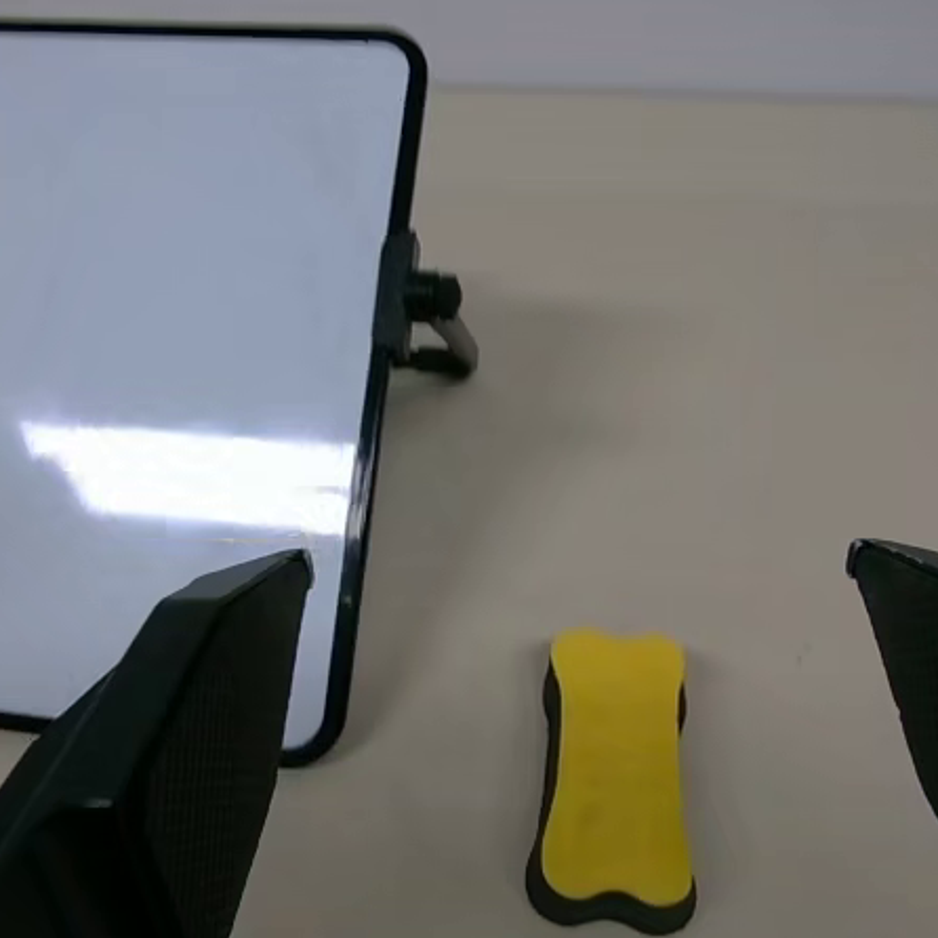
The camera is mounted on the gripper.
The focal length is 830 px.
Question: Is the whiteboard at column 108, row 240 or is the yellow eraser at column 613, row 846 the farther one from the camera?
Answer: The whiteboard sits farther back.

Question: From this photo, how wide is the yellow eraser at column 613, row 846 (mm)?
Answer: Probably around 32 mm.

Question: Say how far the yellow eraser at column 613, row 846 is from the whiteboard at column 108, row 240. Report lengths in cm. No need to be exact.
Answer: That's roughly 21 cm.

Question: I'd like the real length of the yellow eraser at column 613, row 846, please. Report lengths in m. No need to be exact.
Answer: 0.07 m or so.

